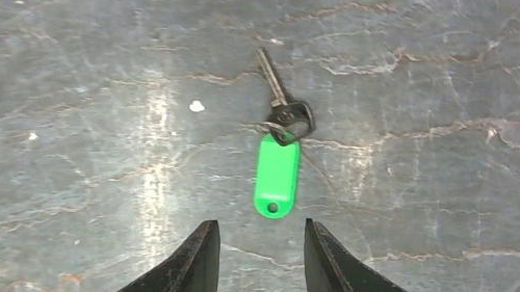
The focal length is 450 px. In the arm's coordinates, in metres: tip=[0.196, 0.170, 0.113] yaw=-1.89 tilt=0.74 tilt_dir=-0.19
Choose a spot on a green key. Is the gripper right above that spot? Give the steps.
Green key: at (277, 157)
Spot straight below the gripper: (282, 184)
Offset right in the image ≈ -0.003 m
Offset up in the image ≈ 0.015 m
Image right, in the arm's axes = (cos(yaw), sin(yaw)) = (cos(-1.89), sin(-1.89)) = (-0.314, -0.949)
Image up, in the arm's axes = (-sin(yaw), cos(yaw)) = (0.949, -0.314)
Move = offset right × image right + offset up × image up = -0.003 × (-0.314, -0.949) + 0.015 × (0.949, -0.314) = (0.015, -0.002) m
New position = tip + move = (0.196, 0.170) + (0.015, -0.002) = (0.211, 0.168) m
Length of the move = √(0.015² + (-0.002)²) = 0.015 m
Lined up (within 0.02 m)? 0.015 < 0.02, so yes
